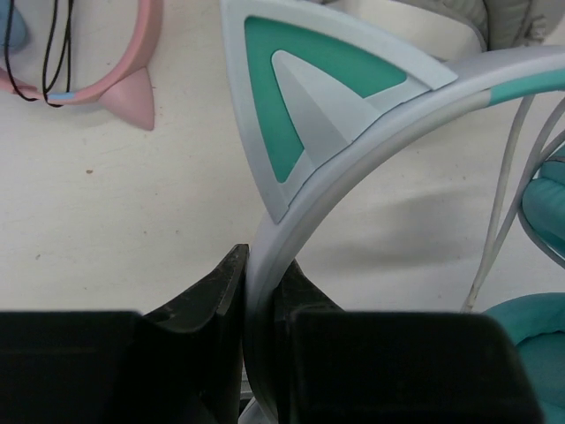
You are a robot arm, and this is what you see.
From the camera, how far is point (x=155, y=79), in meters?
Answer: 0.302 meters
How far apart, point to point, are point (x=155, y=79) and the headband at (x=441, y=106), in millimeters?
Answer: 285 millimeters
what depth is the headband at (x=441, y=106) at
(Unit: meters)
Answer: 0.074 meters
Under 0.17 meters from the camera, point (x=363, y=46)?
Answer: yes
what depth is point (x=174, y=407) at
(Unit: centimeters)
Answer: 5.4 centimeters
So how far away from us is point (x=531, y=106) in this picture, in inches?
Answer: 10.0 inches
